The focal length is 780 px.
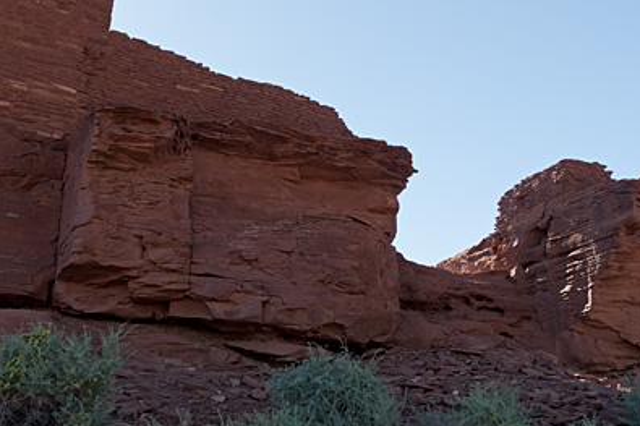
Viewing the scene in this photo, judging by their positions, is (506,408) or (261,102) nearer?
(506,408)

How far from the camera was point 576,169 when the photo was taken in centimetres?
1273

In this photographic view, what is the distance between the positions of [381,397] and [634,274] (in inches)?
241

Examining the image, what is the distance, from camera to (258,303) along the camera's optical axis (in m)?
8.81

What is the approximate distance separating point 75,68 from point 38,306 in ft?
10.00

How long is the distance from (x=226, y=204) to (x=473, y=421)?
4418mm

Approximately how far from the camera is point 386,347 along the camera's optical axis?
9.67 m

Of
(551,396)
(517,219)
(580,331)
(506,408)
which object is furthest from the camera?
(517,219)

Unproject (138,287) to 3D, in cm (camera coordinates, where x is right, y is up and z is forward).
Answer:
(-193, -80, 843)

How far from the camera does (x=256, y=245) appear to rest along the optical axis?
30.0 feet

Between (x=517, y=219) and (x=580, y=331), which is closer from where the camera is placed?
(x=580, y=331)

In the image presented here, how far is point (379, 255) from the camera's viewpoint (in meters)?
9.88

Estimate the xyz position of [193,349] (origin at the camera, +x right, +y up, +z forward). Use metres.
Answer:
(-1.36, -1.48, 8.55)

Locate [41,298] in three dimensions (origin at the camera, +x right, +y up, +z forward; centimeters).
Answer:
(-299, -92, 853)

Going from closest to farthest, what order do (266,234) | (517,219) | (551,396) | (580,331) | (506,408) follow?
(506,408) → (551,396) → (266,234) → (580,331) → (517,219)

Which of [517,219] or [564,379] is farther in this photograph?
[517,219]

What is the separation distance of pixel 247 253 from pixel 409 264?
321 centimetres

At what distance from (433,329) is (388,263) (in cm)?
121

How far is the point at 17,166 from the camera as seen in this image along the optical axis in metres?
9.05

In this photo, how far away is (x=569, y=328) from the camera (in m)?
11.2

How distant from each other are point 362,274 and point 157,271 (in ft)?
8.18

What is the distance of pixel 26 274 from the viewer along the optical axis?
8586 millimetres

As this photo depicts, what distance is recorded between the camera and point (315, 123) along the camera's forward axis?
11.0 metres
